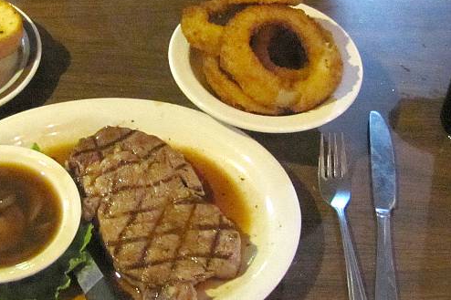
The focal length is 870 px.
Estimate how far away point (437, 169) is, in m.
0.74
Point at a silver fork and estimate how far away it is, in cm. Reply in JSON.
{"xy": [339, 201], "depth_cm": 71.6}
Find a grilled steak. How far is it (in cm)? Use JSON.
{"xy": [153, 222], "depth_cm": 68.6}
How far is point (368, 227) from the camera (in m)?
0.70
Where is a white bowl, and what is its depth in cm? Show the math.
Location: (264, 121)
Opposite edges: (180, 87), (361, 83)
Span in the image = sqrt((361 - 180)^2 + (87 - 83)^2) = 181 px
Real span: about 15.4 cm
Depth = focal length * real span / span in the image = 870 * 15.4 / 181 = 74.0 cm
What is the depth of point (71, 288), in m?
0.67
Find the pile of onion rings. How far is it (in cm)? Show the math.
Location: (264, 46)
Opposite edges: (202, 3), (328, 96)
Span in the image = sqrt((328 - 202)^2 + (96 - 3)^2) = 157 px
Real span: about 13.5 cm
Depth = focal length * real span / span in the image = 870 * 13.5 / 157 = 74.8 cm
